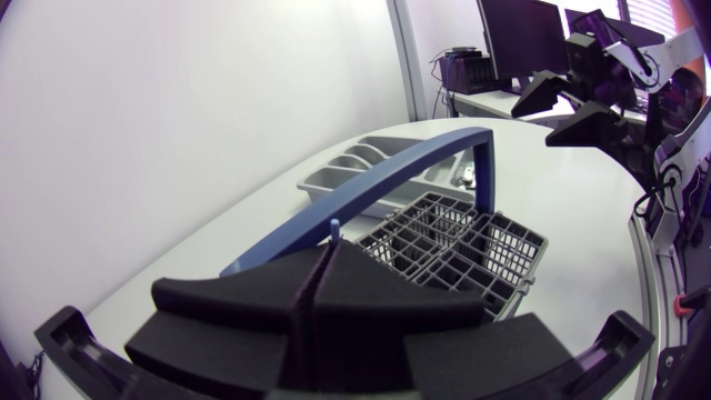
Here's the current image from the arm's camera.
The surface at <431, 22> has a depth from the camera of one thousand five hundred sixteen millimetres.
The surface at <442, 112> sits one thousand four hundred thirty-nine millimetres from the camera.
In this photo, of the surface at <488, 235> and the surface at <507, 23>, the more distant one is the surface at <507, 23>.
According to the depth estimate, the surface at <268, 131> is seven hundred thirteen millimetres from the camera.
